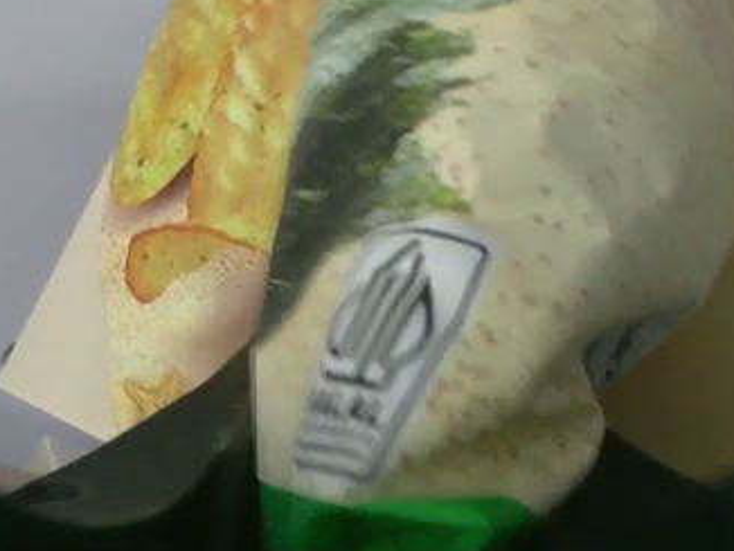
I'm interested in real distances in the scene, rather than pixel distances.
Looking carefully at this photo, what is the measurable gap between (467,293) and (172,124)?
105 millimetres

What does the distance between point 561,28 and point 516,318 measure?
37mm

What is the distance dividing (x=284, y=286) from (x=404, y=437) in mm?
22

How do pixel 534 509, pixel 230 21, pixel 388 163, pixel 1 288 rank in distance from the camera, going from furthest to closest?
pixel 1 288 → pixel 230 21 → pixel 388 163 → pixel 534 509

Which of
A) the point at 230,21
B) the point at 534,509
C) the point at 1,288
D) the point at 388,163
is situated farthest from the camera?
the point at 1,288

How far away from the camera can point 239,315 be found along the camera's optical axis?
0.496 ft

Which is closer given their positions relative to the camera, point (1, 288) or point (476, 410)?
point (476, 410)

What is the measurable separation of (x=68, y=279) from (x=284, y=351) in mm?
330

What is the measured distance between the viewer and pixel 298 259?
9.2cm

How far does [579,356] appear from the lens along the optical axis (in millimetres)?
86

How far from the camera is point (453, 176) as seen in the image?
0.089 m

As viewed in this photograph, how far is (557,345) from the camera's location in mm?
83

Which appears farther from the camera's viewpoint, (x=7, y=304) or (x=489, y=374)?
(x=7, y=304)

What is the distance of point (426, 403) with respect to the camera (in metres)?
0.080

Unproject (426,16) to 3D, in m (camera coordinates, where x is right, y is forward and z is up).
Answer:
(0.007, 0.102, 0.030)

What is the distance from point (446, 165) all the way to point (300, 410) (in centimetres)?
2.8

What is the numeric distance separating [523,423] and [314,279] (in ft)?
0.082

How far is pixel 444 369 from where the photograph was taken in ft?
0.264

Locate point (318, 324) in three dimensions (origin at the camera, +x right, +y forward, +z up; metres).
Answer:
(-0.005, 0.087, -0.005)

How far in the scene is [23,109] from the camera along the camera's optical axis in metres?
0.618

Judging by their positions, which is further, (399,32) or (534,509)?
(399,32)

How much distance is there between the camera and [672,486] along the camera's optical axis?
0.253 ft

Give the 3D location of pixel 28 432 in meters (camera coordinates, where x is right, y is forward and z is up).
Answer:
(-0.352, 0.933, -0.163)
